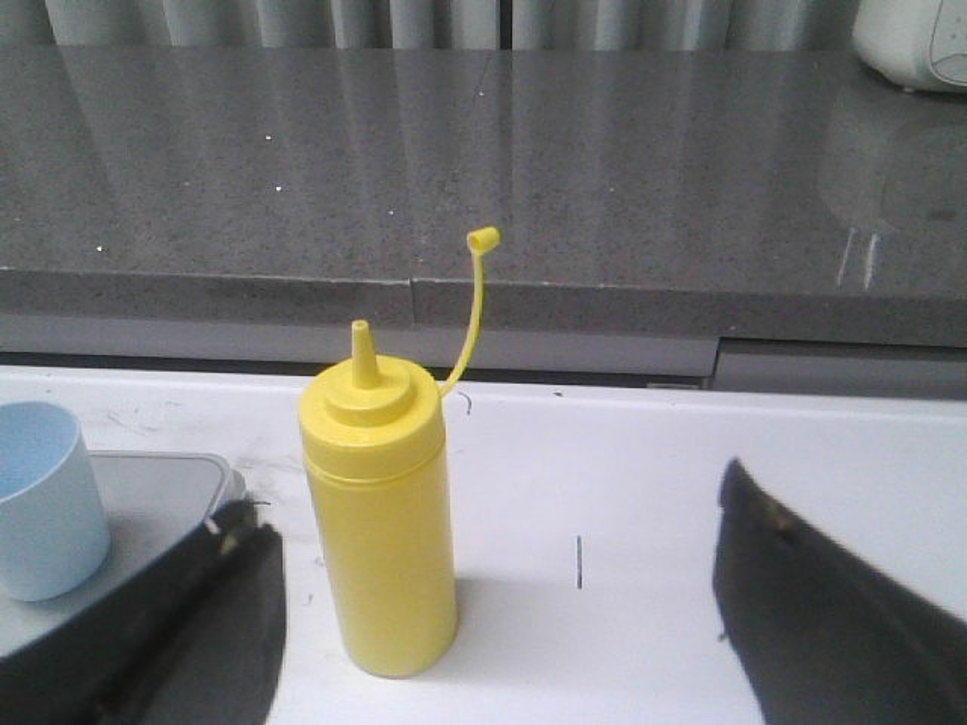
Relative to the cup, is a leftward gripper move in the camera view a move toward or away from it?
toward
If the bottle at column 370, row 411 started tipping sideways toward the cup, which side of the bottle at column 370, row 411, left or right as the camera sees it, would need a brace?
left
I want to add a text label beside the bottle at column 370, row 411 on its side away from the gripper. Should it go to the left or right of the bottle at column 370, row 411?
left
